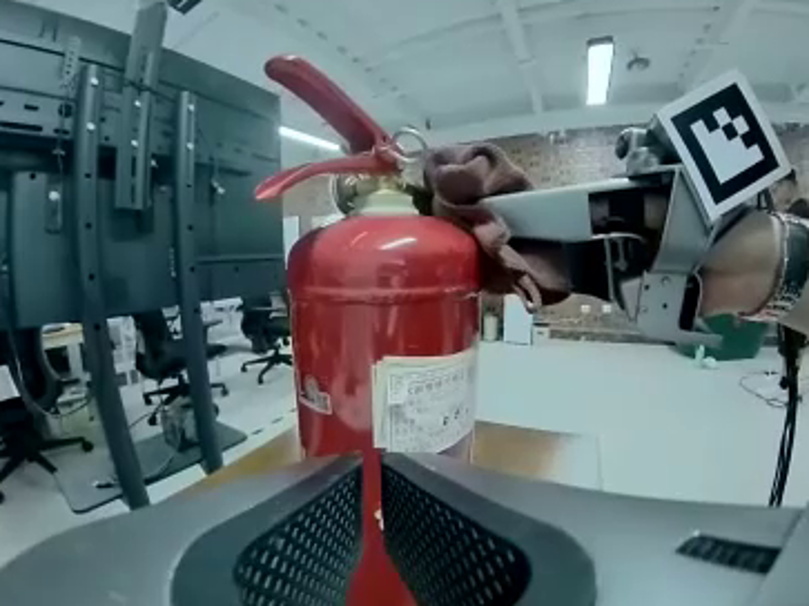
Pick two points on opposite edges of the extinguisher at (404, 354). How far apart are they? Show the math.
True size ≈ 10.5 cm
Endpoints: (297, 373), (475, 342)
Size in the image = √((475 - 297)² + (373 - 342)²) = 181 px
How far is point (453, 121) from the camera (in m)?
4.111
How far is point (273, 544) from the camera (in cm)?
6.2
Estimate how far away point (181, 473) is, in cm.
65.8
